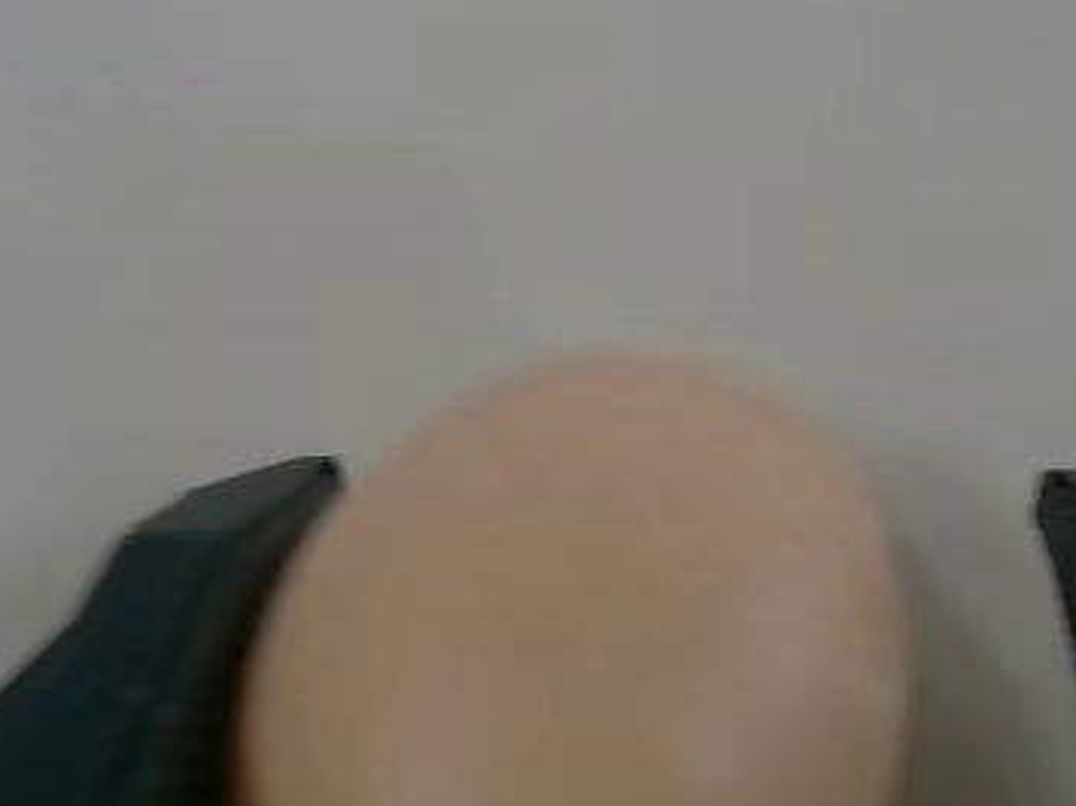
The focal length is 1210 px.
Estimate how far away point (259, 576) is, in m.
0.077
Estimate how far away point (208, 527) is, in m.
0.075
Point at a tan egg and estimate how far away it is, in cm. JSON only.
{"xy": [572, 722], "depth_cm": 6.9}
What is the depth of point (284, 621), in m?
0.077
